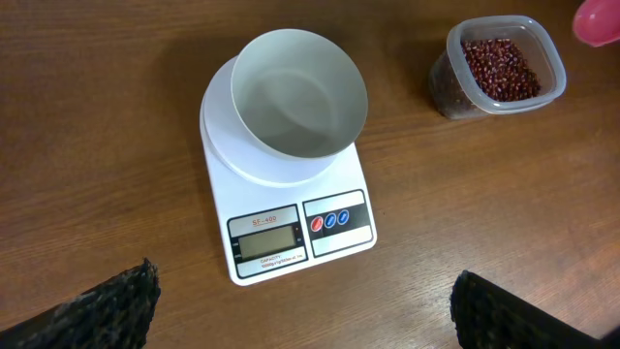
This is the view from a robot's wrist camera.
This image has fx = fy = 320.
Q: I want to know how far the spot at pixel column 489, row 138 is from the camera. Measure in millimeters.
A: 431 mm or so.
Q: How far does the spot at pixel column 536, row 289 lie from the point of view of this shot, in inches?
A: Depth: 15 in.
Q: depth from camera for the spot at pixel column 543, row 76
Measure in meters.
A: That's 0.40 m.
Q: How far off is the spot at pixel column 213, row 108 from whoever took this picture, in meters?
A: The spot at pixel column 213, row 108 sits about 0.29 m away.
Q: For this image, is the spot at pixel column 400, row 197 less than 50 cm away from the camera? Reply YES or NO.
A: YES
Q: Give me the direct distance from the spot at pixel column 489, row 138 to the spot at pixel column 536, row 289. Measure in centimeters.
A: Close to 20 cm.
